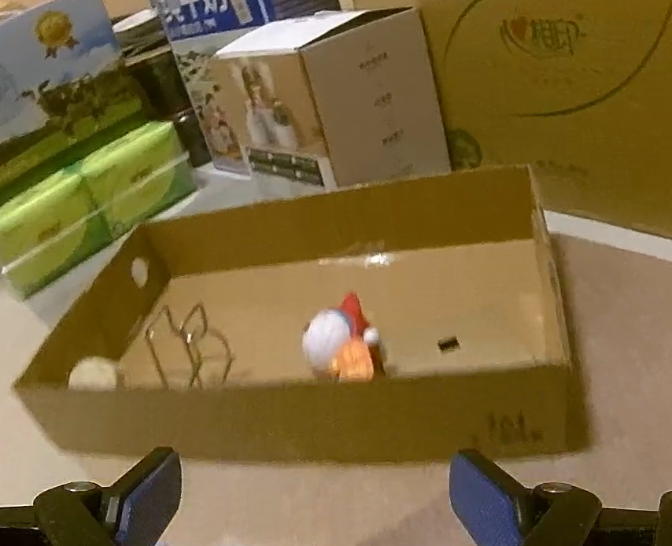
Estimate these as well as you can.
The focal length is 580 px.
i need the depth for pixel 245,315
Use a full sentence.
From the lens, pixel 245,315 is about 46.4 centimeters away.
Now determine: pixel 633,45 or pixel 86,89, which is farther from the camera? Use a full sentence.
From the camera's viewpoint, the farther of pixel 633,45 and pixel 86,89 is pixel 86,89.
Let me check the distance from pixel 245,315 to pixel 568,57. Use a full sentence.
Measured point to point, pixel 245,315 and pixel 568,57 are 31.9 centimeters apart.
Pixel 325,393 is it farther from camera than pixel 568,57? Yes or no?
No.
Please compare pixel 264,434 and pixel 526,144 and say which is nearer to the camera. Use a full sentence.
Between pixel 264,434 and pixel 526,144, the lens is nearest to pixel 264,434.
